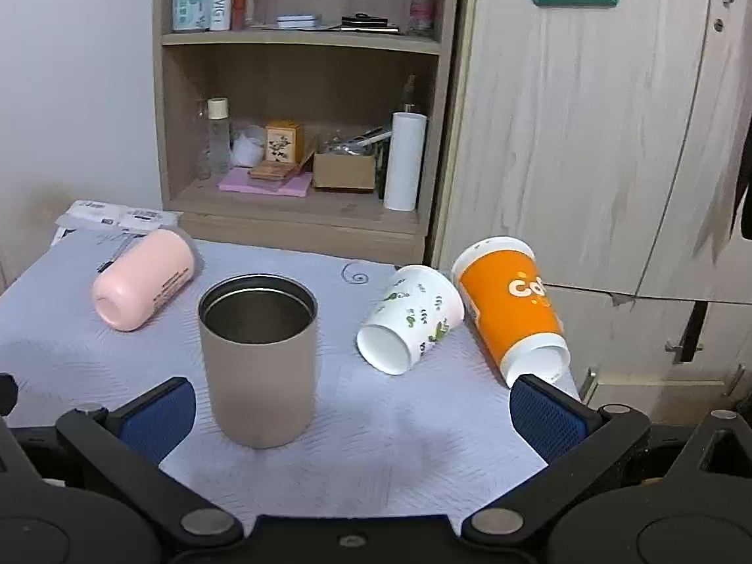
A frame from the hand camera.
**Question:** Does a 4 cm opening suffice to grasp the white floral cup at (411, 321) across its width? (yes/no)
**Answer:** No

**Question:** Measure the straight-line distance from the orange cup at (513, 311) to the beige steel tumbler at (259, 360). In centimetres, please.
**Answer:** Somewhere around 22.1 cm.

**Question:** What's the beige steel tumbler's width (centimetres)?
**Answer:** About 7.0 cm, judging by the image.

**Question:** What is the longest measurement of the beige steel tumbler (centimetres)?
**Answer:** Approximately 11.9 cm.

**Question:** Need depth of the pink cup at (144, 287) from the camera. In centimetres, please.
**Answer:** Its depth is about 40.3 cm.

**Question:** I need to know which is nearer the camera, the orange cup at (513, 311) or the pale blue patterned cloth.
**Answer:** The pale blue patterned cloth is nearer the lens.

**Question:** The white floral cup at (411, 321) length (centimetres)?
**Answer:** close to 9.7 cm

